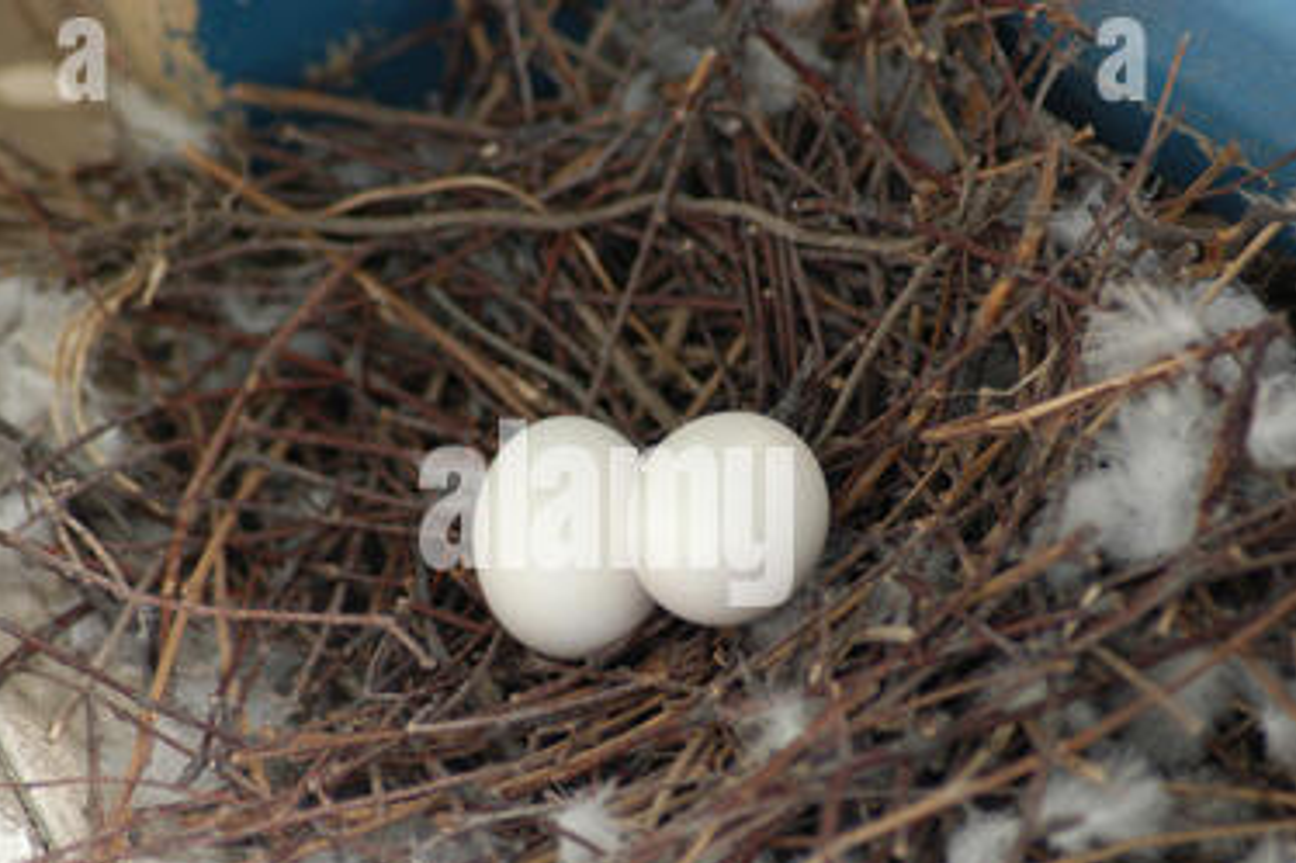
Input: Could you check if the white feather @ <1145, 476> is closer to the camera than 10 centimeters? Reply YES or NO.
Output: NO
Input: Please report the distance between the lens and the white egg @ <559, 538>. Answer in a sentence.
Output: The camera is separated from the white egg @ <559, 538> by 34.3 centimeters.
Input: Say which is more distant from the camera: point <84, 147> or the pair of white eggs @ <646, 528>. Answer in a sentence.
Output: Between point <84, 147> and the pair of white eggs @ <646, 528>, the more distant from the lens is point <84, 147>.
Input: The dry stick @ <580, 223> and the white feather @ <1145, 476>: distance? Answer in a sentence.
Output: The white feather @ <1145, 476> lies at a distance from the dry stick @ <580, 223> of about 11.3 centimeters.
